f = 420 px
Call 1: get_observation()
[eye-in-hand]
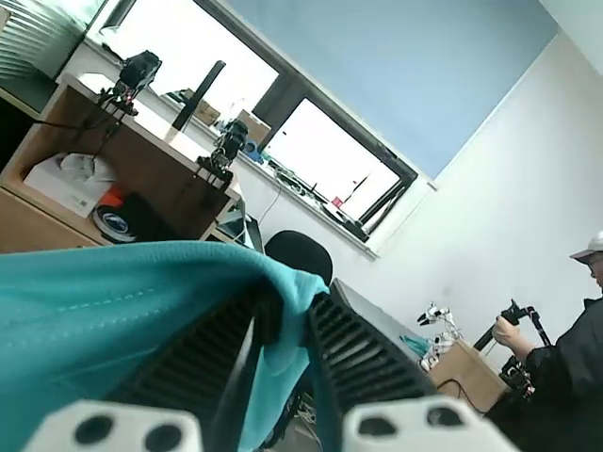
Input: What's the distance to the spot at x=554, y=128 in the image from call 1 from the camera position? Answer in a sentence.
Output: The distance from the camera to the spot at x=554, y=128 in the image from call 1 comes out to 2.57 meters.
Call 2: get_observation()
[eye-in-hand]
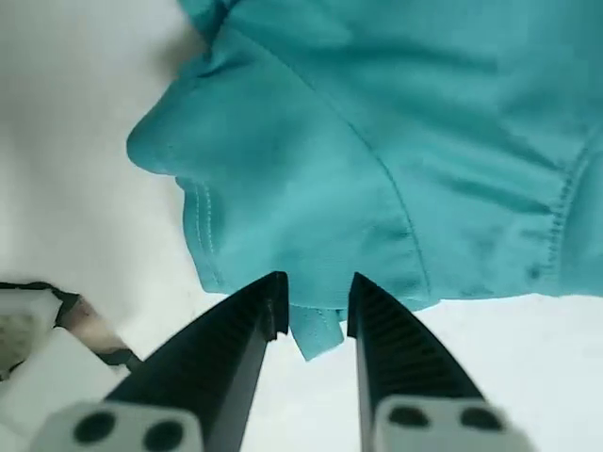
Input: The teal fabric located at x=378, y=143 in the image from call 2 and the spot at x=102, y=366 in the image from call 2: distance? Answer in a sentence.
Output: As the crow flies, the teal fabric located at x=378, y=143 in the image from call 2 to the spot at x=102, y=366 in the image from call 2 is 0.16 meters.
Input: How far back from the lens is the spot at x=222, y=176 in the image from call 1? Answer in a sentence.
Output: The scene depth at the spot at x=222, y=176 in the image from call 1 is 1.02 meters.
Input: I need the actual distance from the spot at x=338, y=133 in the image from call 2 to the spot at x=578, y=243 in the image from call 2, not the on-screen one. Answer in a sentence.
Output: Measured in 3D, the distance from the spot at x=338, y=133 in the image from call 2 to the spot at x=578, y=243 in the image from call 2 is 0.10 meters.
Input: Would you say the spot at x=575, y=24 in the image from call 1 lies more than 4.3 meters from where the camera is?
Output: no
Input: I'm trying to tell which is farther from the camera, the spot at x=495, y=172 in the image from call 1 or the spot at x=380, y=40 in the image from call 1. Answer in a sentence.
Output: Looking at the spot at x=495, y=172 in the image from call 1 and the spot at x=380, y=40 in the image from call 1, the one further back is the spot at x=495, y=172 in the image from call 1.
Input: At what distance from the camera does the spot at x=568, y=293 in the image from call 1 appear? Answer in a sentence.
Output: The spot at x=568, y=293 in the image from call 1 is at a depth of 2.89 meters.
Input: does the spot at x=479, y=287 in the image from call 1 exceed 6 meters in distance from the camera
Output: no
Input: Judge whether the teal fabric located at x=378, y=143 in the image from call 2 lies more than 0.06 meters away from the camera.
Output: yes
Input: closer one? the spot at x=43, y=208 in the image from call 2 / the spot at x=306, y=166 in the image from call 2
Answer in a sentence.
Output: The nearer to the camera, of the spot at x=43, y=208 in the image from call 2 and the spot at x=306, y=166 in the image from call 2, is the spot at x=306, y=166 in the image from call 2.
